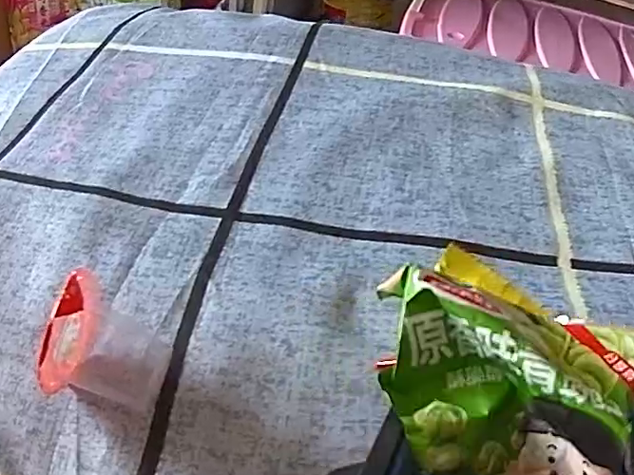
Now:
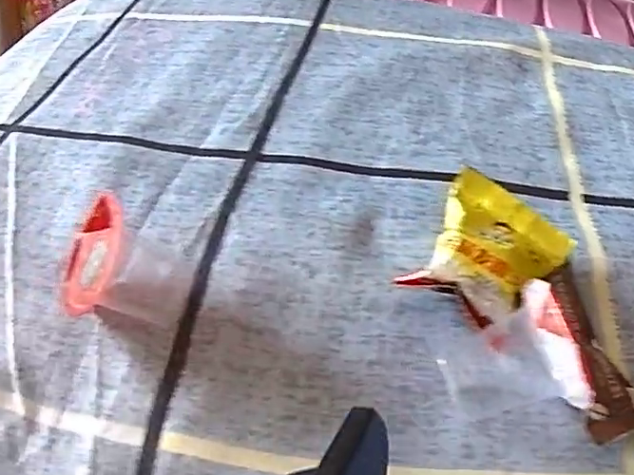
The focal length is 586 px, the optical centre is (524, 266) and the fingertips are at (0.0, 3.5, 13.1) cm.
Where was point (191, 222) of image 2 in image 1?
[168, 290]
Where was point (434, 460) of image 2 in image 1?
out of view
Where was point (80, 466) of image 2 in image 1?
out of view
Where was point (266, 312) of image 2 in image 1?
[245, 393]
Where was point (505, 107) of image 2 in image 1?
[493, 160]
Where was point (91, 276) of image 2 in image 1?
[65, 351]
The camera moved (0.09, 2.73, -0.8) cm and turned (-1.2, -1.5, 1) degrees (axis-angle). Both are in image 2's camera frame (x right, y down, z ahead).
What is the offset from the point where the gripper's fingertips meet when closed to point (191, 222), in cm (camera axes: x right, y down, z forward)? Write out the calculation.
Match in image 1: (168, 290)
Lens distortion: too large to triangulate
Depth ≈ 22.7 cm
Right of the camera ≈ -14.6 cm
Down from the camera ≈ -1.9 cm
From the fingertips = (right, down, depth) - fingertips = (-14.6, -1.9, 22.7) - (0.0, 3.5, 13.1) = (-14.6, -5.4, 9.6) cm
Between the fingers? no
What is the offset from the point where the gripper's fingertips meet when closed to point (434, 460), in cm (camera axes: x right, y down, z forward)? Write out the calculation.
Match in image 1: out of view, so can't triangulate
Depth ≈ 18.6 cm
Right of the camera ≈ -3.0 cm
Down from the camera ≈ 6.5 cm
From the fingertips = (right, down, depth) - fingertips = (-3.0, 6.5, 18.6) - (0.0, 3.5, 13.1) = (-3.0, 3.0, 5.5) cm
Between the fingers? no
